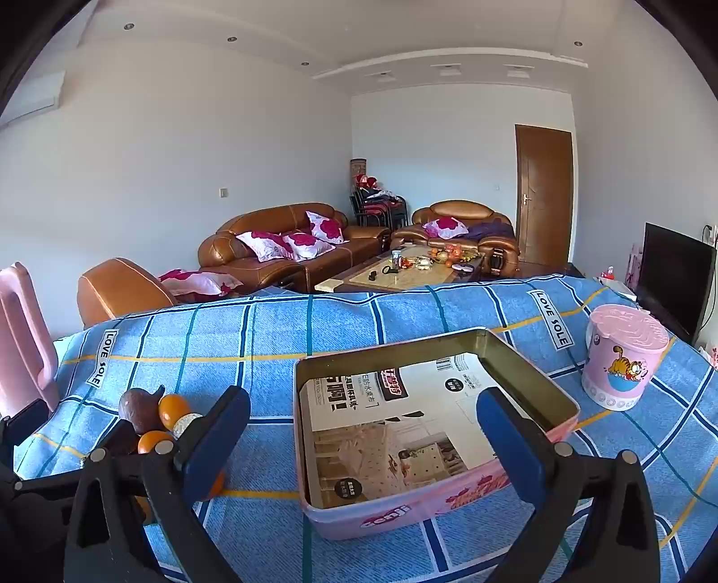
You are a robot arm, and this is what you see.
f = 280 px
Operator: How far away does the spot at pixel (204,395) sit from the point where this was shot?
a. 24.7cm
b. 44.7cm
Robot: a. 24.7cm
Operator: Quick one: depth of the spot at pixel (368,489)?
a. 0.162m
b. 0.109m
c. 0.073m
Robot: a. 0.162m
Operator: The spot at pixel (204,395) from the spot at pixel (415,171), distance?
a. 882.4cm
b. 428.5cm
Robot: b. 428.5cm
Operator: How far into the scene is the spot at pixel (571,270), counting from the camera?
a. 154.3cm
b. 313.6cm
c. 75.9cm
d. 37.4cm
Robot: b. 313.6cm
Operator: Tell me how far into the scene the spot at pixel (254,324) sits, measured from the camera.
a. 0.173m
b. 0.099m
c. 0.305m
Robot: c. 0.305m
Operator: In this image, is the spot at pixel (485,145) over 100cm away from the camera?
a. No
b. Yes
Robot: b. Yes
